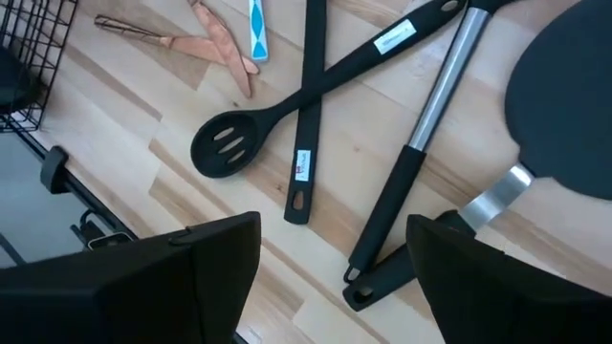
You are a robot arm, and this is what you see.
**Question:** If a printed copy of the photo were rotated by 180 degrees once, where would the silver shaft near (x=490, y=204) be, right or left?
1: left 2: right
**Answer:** 1

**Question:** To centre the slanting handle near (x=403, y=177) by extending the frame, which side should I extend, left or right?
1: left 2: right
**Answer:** 2

